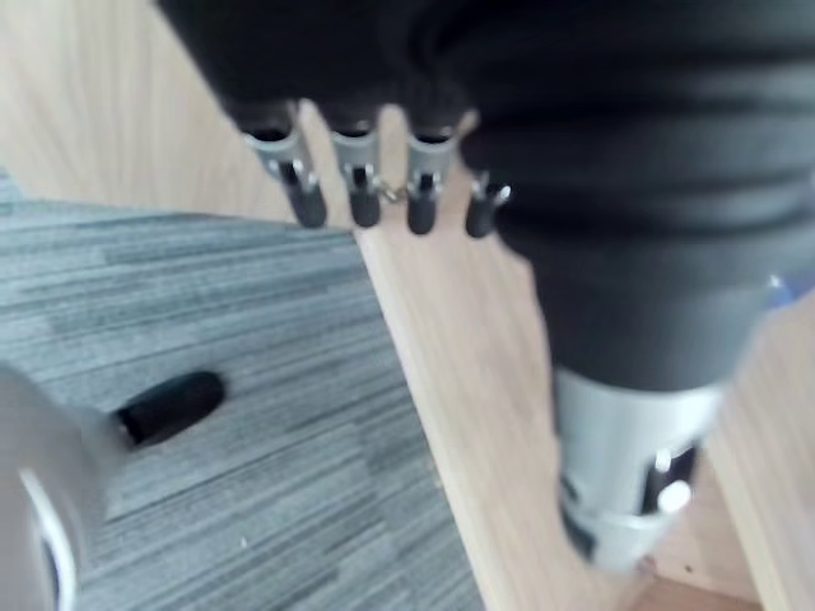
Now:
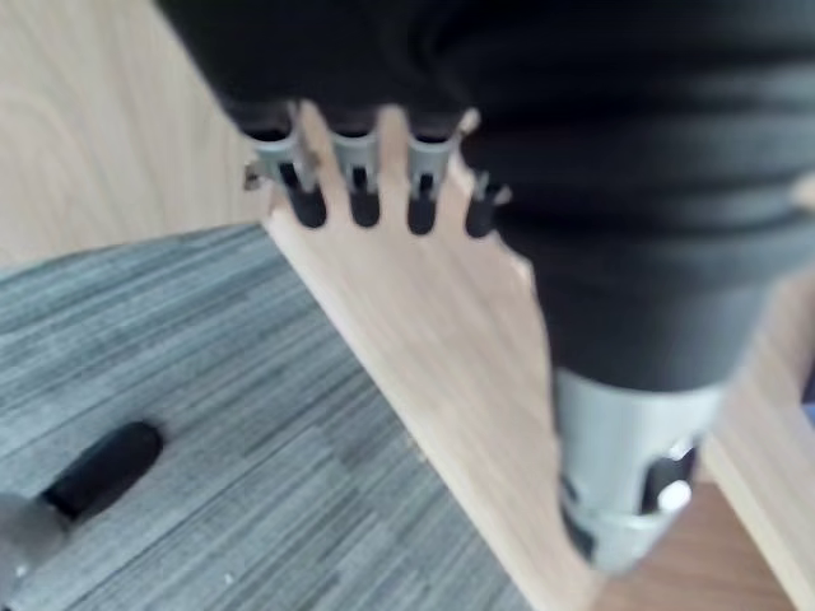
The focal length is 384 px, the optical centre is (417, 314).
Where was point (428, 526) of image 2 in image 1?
[428, 552]
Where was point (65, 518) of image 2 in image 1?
[131, 440]
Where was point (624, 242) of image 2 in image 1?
on the gripper
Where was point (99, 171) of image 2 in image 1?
hidden
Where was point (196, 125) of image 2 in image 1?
hidden
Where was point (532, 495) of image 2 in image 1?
[534, 551]
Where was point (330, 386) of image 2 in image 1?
[374, 391]
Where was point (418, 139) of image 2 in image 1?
on the gripper
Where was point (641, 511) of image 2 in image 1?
on the gripper
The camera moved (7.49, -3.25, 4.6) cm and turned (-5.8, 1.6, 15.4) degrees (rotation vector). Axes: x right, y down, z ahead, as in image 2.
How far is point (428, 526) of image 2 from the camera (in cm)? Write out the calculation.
Same point in image 1: (428, 552)
Lens distortion: small
Corrected for the turn = (428, 552) rotated by (5.8, -1.6, -15.4) degrees = (471, 492)
Shift in x = 471 - 428 = 43 px
Pixels from centre = 471 - 417 = 54 px
Depth = (focal length * move right - pixels from centre * move ahead) / shift = (384 * 7.49 - 54 * 4.6) / 43 = (2876.16 - 248.4) / 43 = 2627.76 / 43 = 61.1 cm
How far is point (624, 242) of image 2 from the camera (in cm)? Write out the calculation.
Same point in image 1: it moves with the camera, so can't triangulate
Depth ~ 4.7 cm
